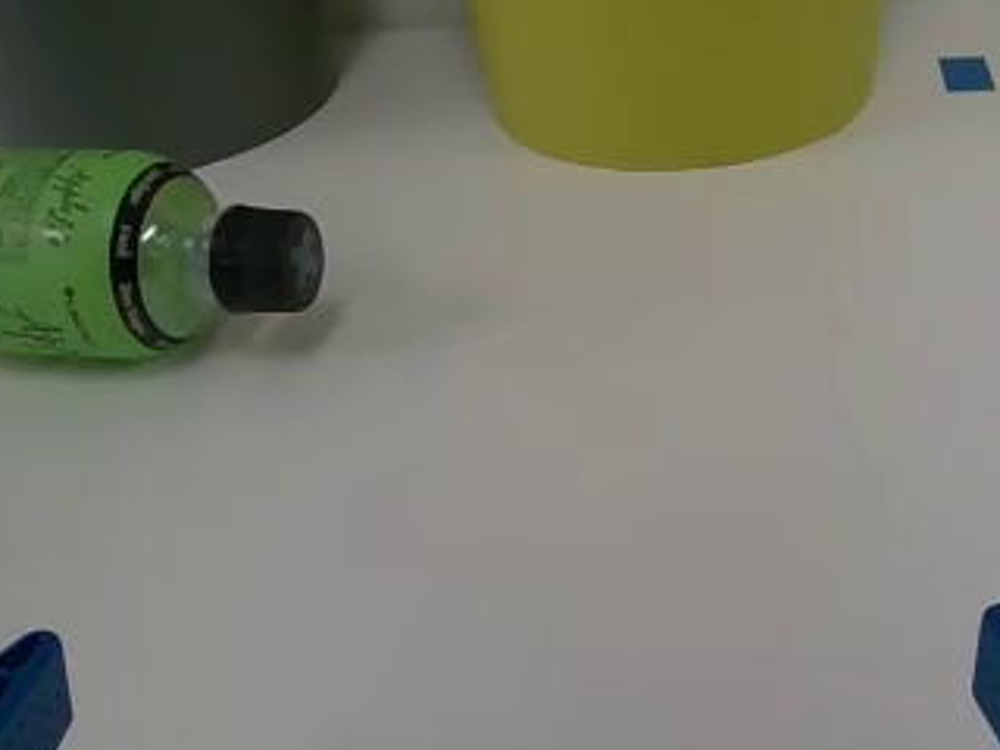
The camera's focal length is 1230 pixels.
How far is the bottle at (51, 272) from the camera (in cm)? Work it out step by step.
Real size ~ 6.0 cm
Endpoints: (51, 151), (51, 354)
Size in pixels = 354 - 151 = 203 px
Depth = focal length * real size / size in pixels = 1230 * 6.0 / 203 = 36.4 cm
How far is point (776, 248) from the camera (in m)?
0.398
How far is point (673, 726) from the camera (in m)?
0.242
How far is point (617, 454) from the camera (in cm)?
31.7
